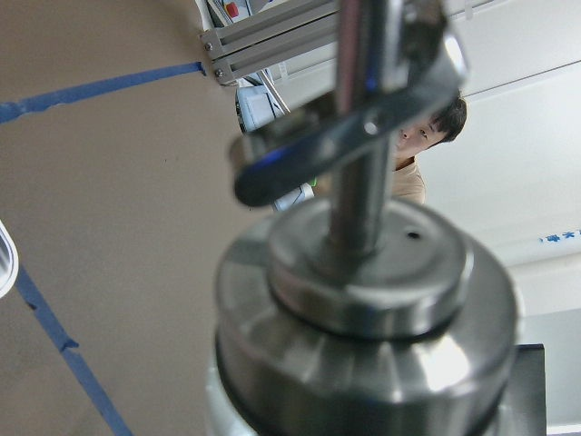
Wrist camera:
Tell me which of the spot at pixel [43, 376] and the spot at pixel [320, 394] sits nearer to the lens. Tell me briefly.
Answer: Going with the spot at pixel [320, 394].
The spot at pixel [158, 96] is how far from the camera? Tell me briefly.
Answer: Depth: 402 millimetres.
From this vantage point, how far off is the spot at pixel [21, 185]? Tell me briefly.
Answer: Looks like 237 millimetres.
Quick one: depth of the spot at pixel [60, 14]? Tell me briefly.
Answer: Depth: 302 millimetres.
